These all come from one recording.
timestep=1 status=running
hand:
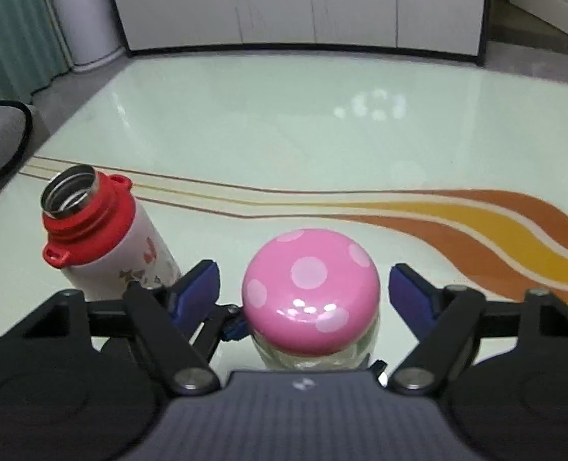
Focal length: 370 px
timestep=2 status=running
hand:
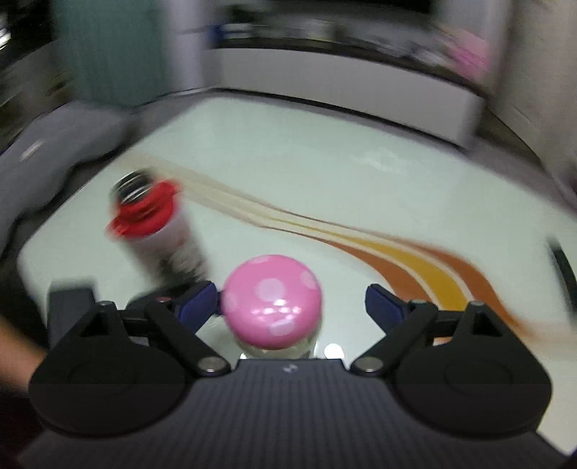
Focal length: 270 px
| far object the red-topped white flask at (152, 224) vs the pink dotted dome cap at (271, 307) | red-topped white flask |
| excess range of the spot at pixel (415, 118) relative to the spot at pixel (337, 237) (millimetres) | 1034 |
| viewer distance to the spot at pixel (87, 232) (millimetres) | 358 |
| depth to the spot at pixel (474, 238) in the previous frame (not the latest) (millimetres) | 308 |
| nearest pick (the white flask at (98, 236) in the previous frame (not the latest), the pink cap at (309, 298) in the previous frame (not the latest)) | pink cap |
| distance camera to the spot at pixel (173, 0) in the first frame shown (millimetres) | 1573 |
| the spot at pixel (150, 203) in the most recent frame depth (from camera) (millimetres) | 204 |
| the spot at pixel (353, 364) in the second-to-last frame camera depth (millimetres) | 161 |
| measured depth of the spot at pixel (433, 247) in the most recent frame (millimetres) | 327 |
